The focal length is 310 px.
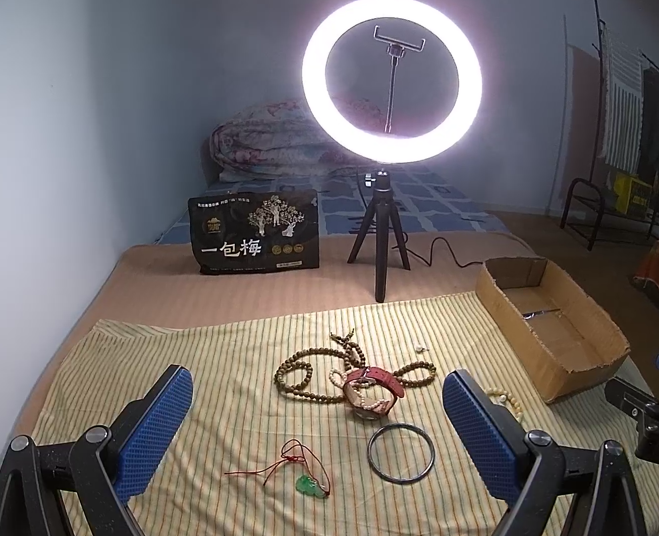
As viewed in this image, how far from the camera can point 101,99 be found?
46.3 cm

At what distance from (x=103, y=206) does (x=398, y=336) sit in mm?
635

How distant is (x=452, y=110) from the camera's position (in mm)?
377

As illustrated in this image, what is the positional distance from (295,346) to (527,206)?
85.02 inches

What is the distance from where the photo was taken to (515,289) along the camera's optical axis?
19.97 inches

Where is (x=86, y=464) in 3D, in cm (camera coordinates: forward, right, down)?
(4.5, -5.7, 4.6)

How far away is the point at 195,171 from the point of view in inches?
42.08

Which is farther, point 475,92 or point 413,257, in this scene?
point 413,257

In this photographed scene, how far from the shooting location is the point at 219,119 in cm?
129.4

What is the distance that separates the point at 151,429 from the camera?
70mm

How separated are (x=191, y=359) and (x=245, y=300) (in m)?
0.152

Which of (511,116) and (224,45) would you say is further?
(511,116)

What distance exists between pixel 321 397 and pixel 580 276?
1562mm

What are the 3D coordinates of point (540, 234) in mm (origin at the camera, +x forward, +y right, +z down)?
(1595, 1304, -219)

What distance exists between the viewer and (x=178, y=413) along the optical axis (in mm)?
89

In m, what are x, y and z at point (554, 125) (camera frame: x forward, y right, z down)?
(1.570, 1.564, -0.999)

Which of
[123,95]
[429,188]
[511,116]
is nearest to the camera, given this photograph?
[123,95]

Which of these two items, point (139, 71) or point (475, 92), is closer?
point (475, 92)

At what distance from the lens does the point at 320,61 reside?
1.222 ft

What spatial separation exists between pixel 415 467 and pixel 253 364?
235mm

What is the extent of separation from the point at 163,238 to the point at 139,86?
44.1 cm

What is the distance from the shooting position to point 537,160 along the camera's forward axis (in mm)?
1712

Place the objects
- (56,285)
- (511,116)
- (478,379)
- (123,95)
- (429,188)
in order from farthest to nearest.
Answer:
(511,116)
(429,188)
(123,95)
(56,285)
(478,379)
